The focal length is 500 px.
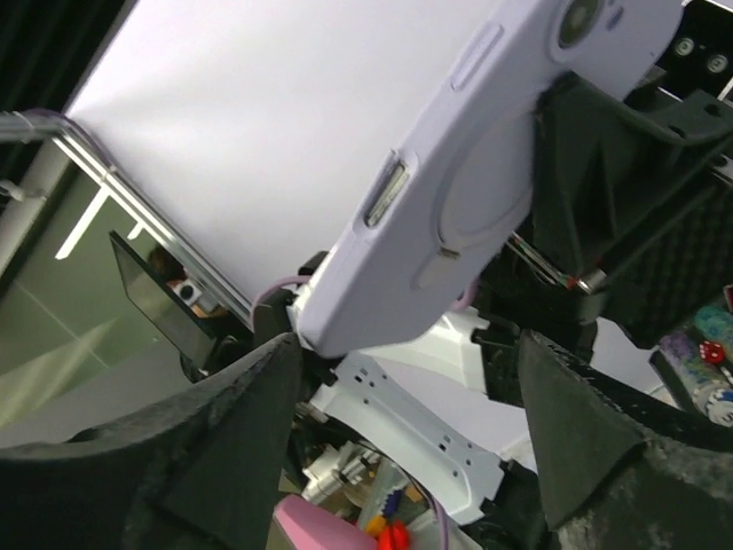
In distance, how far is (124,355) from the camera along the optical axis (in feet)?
10.48

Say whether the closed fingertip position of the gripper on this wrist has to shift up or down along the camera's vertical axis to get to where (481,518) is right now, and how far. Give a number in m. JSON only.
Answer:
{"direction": "down", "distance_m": 0.208}

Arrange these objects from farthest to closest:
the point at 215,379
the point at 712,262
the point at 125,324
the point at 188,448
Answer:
the point at 125,324 > the point at 712,262 > the point at 215,379 > the point at 188,448

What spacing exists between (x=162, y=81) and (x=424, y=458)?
0.69m

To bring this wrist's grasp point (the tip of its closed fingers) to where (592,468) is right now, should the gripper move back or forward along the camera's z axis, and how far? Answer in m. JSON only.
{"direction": "back", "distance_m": 0.064}

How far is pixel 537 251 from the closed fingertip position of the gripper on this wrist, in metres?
0.08

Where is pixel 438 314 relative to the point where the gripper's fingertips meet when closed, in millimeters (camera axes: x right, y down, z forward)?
(14, -5, 35)

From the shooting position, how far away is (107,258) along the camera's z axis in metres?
3.00

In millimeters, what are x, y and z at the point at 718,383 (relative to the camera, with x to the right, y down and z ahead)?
(346, 106, 453)

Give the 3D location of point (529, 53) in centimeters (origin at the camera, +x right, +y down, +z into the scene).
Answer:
(4.1, -5.5, 12.0)

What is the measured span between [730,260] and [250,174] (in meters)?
0.69

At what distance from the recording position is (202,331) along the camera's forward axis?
2.377ft

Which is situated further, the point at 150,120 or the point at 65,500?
the point at 150,120

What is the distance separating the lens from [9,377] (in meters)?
3.48

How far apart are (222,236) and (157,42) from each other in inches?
12.13

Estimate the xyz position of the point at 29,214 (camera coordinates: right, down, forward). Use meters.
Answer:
(-1.824, -0.326, 2.842)

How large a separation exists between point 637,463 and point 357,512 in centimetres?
141.8

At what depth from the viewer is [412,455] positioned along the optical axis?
469mm

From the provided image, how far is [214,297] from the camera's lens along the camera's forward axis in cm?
86.6

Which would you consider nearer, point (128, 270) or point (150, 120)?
point (128, 270)

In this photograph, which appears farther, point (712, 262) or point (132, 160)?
point (132, 160)

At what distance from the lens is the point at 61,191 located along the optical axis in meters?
2.83

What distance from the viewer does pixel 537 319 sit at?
31.0 centimetres

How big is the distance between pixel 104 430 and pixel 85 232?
10.848 ft

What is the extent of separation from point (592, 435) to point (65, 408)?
2.44 metres

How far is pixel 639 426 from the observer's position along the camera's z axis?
72 mm

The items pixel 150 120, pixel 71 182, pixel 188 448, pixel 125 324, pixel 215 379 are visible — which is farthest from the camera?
pixel 125 324
